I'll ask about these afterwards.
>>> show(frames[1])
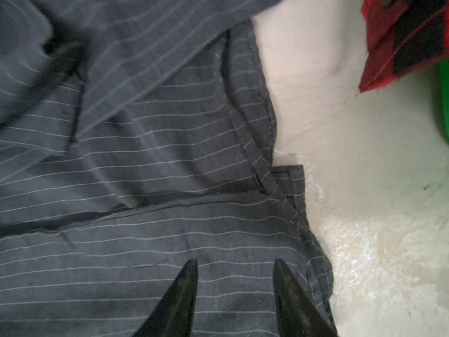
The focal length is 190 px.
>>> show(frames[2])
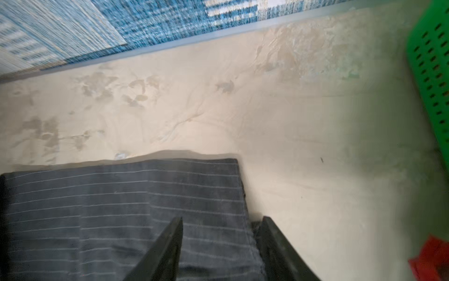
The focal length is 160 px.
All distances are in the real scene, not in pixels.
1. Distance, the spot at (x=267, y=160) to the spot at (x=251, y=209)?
about 5.2 cm
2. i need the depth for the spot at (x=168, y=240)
about 7.3 cm
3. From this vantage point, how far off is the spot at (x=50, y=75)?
about 26.8 cm
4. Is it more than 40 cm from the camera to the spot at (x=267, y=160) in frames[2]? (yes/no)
no
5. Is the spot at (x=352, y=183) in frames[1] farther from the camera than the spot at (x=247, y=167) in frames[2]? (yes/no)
no
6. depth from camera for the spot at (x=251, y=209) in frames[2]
about 16.5 cm
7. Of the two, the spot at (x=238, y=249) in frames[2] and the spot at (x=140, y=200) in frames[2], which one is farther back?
the spot at (x=140, y=200) in frames[2]
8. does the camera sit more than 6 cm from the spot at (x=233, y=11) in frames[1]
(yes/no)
yes
